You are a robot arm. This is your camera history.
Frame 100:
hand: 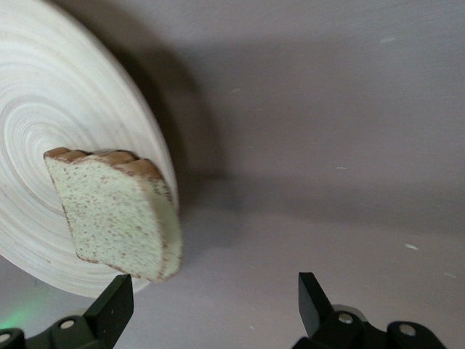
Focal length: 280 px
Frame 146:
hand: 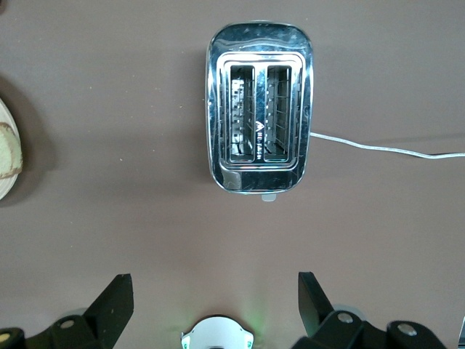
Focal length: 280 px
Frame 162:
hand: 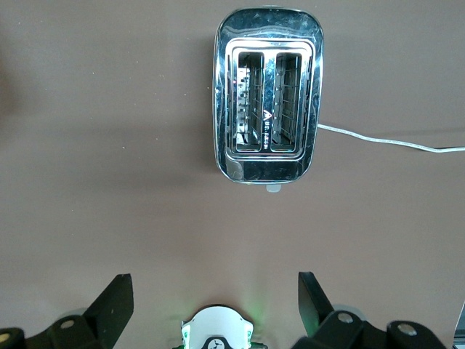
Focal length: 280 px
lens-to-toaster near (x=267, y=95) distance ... 0.399 metres
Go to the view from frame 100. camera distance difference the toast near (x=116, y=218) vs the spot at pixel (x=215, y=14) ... 0.044 metres
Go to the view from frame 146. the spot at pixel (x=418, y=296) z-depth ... 0.724 metres
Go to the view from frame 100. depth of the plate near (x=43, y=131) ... 0.255 metres
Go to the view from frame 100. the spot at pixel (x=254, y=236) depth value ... 0.257 metres
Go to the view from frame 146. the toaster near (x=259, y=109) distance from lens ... 0.409 metres
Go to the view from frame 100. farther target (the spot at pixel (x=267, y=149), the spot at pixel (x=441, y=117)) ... The spot at pixel (x=267, y=149)
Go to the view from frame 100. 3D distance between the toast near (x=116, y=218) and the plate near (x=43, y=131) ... 0.111 metres
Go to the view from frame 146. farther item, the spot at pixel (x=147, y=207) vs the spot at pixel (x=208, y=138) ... The spot at pixel (x=147, y=207)
